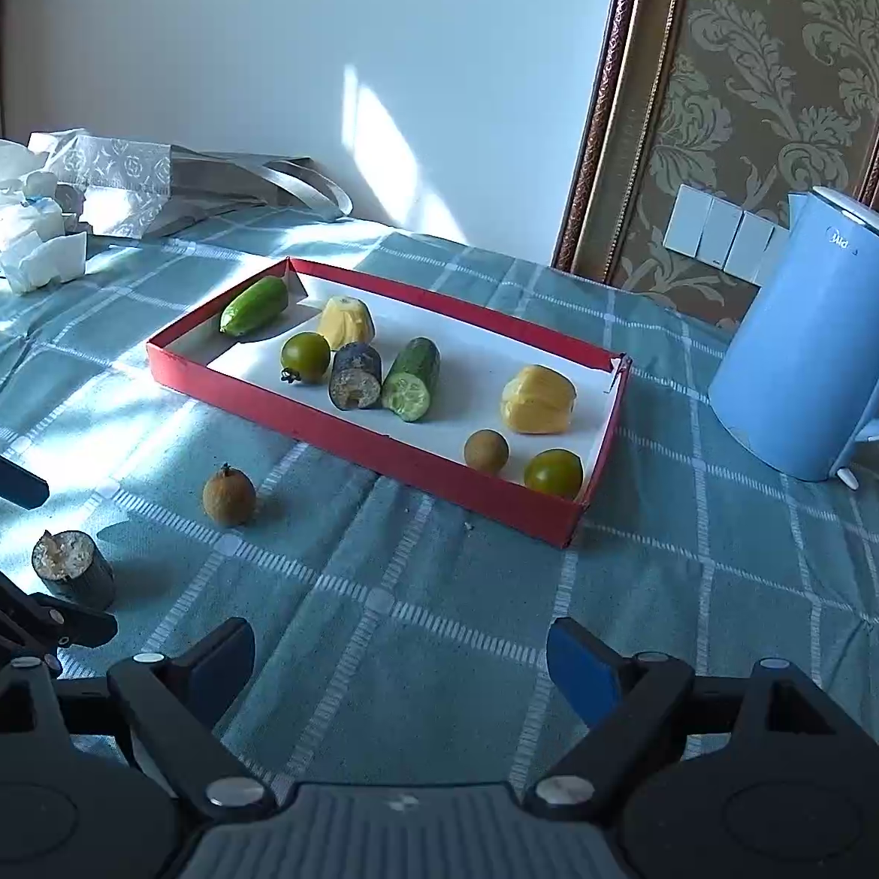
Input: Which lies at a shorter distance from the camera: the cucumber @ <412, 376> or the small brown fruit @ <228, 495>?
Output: The small brown fruit.
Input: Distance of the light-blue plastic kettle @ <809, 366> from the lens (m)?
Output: ~0.35 meters.
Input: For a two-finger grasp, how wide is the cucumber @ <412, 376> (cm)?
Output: ~3 centimeters.
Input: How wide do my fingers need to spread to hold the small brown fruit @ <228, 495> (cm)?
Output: ~3 centimeters.
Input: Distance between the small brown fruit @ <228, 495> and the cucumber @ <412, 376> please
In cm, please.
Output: ~14 centimeters.
